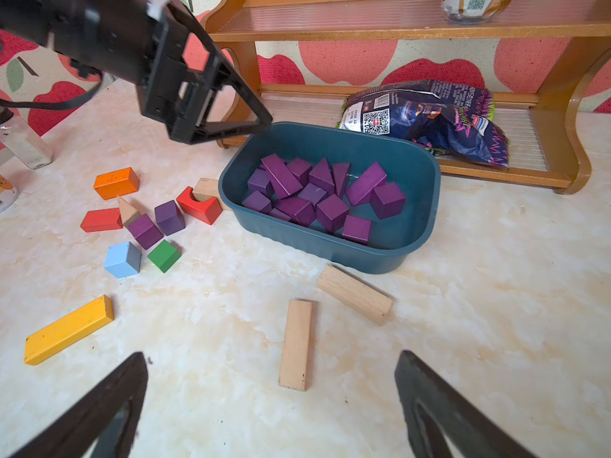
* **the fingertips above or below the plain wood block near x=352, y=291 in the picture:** below
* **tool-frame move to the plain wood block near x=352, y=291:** right: 87 mm; down: 98 mm; forward: 151 mm
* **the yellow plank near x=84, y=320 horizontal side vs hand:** left
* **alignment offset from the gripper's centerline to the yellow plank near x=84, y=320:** left: 215 mm; down: 142 mm
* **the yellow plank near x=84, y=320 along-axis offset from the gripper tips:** 153 mm
